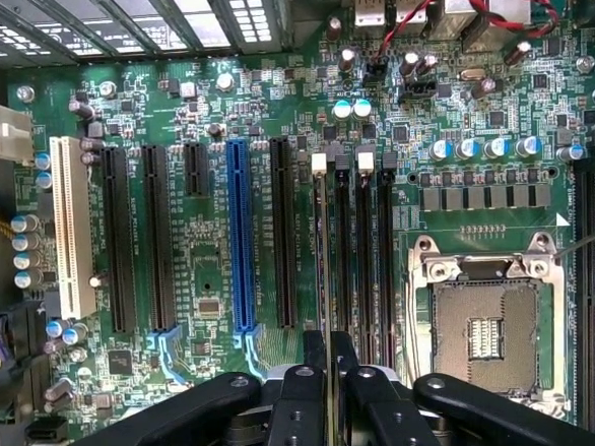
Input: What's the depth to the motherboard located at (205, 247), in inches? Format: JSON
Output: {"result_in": 7.8}
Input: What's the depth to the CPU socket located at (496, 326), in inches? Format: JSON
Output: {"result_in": 7.6}
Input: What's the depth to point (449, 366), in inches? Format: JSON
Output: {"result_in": 7.6}
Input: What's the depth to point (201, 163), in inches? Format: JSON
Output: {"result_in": 7.6}
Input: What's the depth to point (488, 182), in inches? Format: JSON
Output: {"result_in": 7.5}
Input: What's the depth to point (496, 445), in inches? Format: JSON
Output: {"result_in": 3.4}
